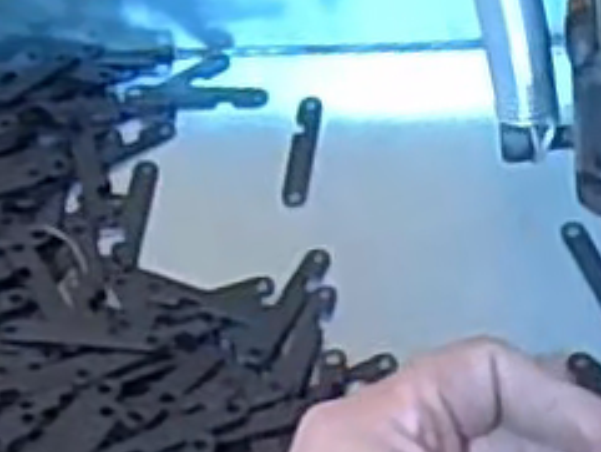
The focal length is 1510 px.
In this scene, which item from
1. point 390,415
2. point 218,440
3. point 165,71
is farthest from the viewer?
point 165,71

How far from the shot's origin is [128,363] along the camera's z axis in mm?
471

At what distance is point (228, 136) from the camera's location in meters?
0.550

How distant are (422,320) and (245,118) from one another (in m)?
0.118

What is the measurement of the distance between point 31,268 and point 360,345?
0.369ft

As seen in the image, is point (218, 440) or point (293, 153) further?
point (293, 153)

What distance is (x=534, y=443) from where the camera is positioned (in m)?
0.361

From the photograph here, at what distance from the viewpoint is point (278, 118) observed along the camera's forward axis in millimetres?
553

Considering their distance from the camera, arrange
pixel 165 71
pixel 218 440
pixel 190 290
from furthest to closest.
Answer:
pixel 165 71
pixel 190 290
pixel 218 440

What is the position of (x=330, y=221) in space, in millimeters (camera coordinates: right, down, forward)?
(10, -2, 515)

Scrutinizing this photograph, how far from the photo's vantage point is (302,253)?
1.659ft

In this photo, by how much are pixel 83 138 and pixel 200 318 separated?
0.099 m

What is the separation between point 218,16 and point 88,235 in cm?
11.9

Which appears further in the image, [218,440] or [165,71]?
[165,71]

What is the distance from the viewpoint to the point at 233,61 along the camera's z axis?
57.7cm

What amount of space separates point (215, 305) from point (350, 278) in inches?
1.73

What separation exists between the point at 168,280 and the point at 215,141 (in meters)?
0.068

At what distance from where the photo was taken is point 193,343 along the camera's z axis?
479 mm

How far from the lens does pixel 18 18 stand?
584 millimetres

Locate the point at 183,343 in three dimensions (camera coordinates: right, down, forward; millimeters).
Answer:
(-36, 36, 478)

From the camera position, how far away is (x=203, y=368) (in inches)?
18.47

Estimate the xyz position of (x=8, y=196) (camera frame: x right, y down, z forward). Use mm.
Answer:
(-98, -10, 530)

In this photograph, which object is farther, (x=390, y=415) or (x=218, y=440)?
(x=218, y=440)
